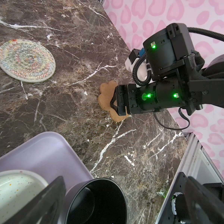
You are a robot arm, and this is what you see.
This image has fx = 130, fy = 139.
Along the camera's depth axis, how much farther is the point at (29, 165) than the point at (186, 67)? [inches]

2.4

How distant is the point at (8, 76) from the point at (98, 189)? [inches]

10.9

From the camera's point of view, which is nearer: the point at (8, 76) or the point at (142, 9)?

point at (8, 76)

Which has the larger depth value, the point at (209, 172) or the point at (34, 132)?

point at (209, 172)

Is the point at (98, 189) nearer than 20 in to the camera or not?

yes

